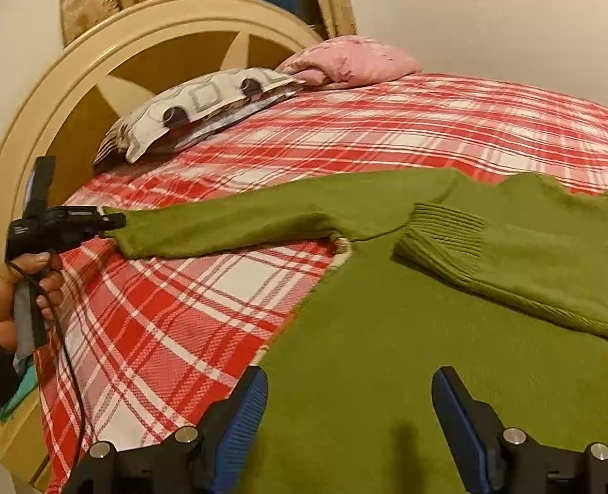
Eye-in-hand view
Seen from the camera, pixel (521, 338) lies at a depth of 149 mm.
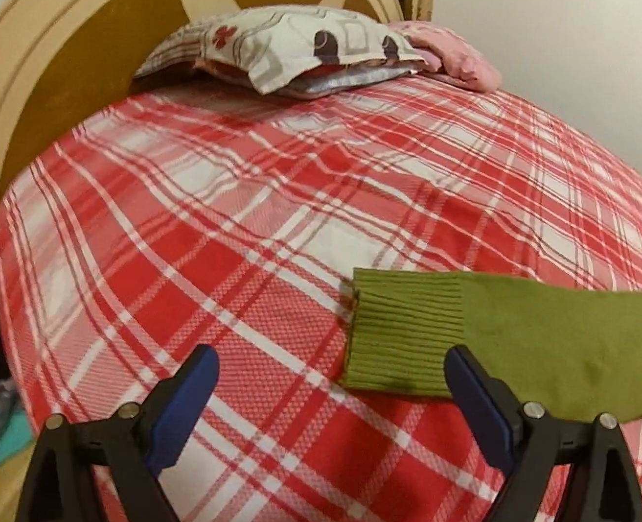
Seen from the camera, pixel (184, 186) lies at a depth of 233 mm.
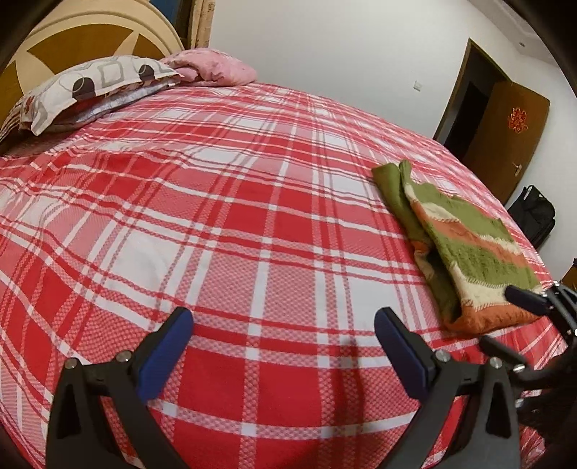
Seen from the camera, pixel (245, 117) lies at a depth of 374 mm.
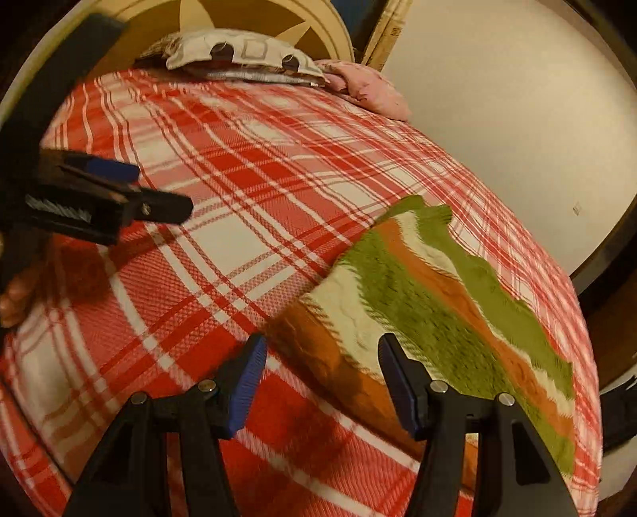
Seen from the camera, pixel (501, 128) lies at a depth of 1203 mm.
